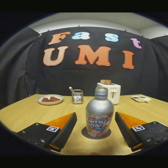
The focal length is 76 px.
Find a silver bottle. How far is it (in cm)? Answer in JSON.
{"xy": [99, 114], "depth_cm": 15.3}
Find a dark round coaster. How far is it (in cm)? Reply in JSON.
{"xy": [85, 133], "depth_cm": 20.5}
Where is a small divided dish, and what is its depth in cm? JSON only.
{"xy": [141, 98], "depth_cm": 55.0}
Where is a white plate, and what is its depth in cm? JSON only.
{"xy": [50, 99], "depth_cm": 50.9}
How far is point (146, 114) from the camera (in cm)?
30.9
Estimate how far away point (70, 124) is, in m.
0.10
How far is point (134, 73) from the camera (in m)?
0.76
